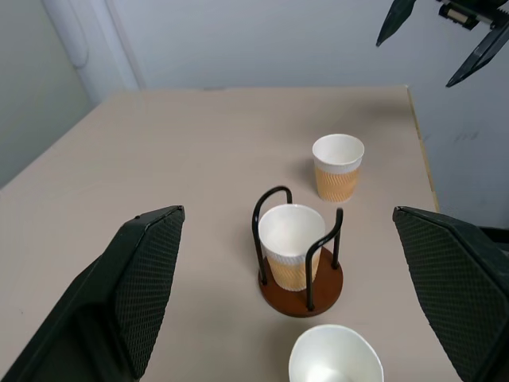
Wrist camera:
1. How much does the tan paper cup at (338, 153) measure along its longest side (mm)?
98 millimetres
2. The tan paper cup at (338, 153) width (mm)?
59 millimetres
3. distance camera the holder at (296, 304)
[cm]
35 centimetres
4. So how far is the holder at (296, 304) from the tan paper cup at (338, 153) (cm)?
23 centimetres
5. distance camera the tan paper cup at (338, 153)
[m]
0.47 metres
